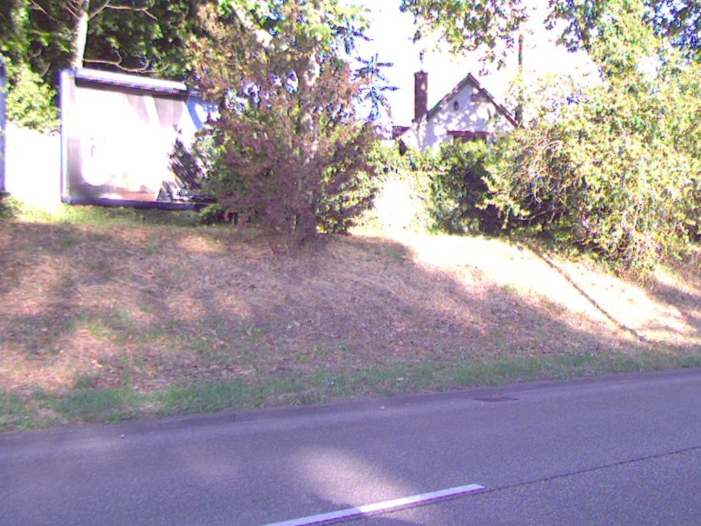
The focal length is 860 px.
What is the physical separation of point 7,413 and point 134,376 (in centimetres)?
244

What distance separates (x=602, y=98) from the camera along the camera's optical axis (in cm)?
1903

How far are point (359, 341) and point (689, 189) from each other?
12889 mm

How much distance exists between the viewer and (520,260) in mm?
19822

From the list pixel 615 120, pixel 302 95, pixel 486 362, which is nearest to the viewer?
pixel 486 362

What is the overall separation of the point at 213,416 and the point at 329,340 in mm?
4383

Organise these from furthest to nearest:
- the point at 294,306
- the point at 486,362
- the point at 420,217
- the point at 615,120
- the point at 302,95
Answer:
1. the point at 420,217
2. the point at 615,120
3. the point at 302,95
4. the point at 294,306
5. the point at 486,362

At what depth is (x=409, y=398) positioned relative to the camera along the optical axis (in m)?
10.7

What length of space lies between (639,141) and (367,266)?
6740 mm

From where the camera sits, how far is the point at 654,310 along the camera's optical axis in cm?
1877

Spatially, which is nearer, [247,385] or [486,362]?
[247,385]

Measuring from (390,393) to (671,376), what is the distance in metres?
5.24

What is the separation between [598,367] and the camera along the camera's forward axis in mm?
12981

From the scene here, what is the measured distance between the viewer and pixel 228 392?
997 centimetres

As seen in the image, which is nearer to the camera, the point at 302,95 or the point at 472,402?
the point at 472,402

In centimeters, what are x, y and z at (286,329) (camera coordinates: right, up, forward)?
(-97, -100, 1359)

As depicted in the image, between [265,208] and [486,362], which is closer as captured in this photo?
[486,362]

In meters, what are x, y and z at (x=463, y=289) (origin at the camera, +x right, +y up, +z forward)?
(2.31, -0.51, 17.24)

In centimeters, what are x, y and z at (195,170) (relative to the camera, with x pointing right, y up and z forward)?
(-369, 213, 2139)

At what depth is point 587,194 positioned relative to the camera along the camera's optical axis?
2174 centimetres

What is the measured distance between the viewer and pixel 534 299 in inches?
702

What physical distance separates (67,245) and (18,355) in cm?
369

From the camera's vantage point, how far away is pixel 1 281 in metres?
13.0
